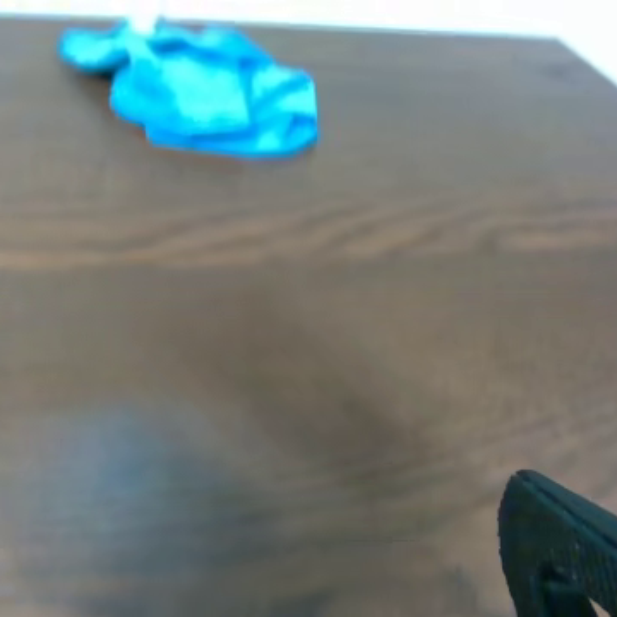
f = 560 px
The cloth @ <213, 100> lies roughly 13 in from the fingertips.
